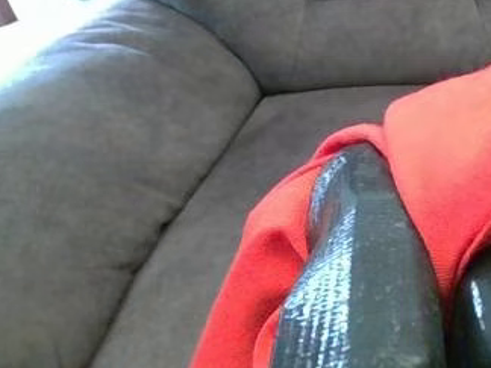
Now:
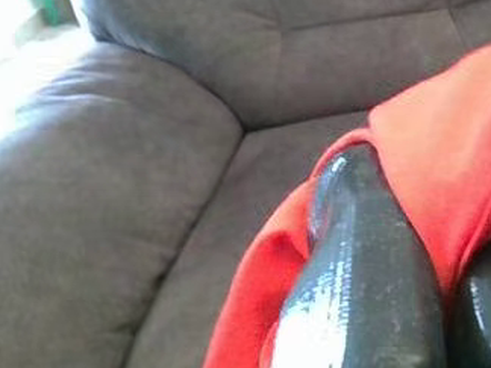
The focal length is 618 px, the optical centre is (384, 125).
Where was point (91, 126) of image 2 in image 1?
[114, 74]
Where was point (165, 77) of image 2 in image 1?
[190, 35]
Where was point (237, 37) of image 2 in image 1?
[262, 1]
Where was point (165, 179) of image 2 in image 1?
[179, 132]
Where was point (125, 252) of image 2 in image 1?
[132, 196]
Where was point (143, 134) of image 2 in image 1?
[162, 86]
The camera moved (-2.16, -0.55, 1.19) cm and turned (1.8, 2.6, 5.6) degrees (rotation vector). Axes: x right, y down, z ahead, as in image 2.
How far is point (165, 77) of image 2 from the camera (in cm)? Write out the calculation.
Same point in image 1: (190, 35)
Lens distortion: small
Corrected for the turn = (190, 35) rotated by (-1.8, -2.6, -5.6) degrees = (152, 74)
Disparity in x = 152 − 165 = -13 px
Pixels from centre = 152 − 384 = -232 px
Depth = (focal length × move right − pixels from centre × move ahead) ÷ disparity = (618 × (-2.16) − (-232) × 1.19) ÷ (-13) = (-1334.88 − (-276.08)) ÷ (-13) = -1058.8 ÷ (-13) = 81.4 cm
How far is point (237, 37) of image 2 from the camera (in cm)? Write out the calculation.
Same point in image 1: (262, 1)
Lens distortion: small
Corrected for the turn = (262, 1) rotated by (-1.8, -2.6, -5.6) degrees = (223, 34)
Disparity in x = 223 − 237 = -14 px
Pixels from centre = 223 − 384 = -161 px
Depth = (focal length × move right − pixels from centre × move ahead) ÷ disparity = (618 × (-2.16) − (-161) × 1.19) ÷ (-14) = (-1334.88 − (-191.59)) ÷ (-14) = -1143.29 ÷ (-14) = 81.7 cm
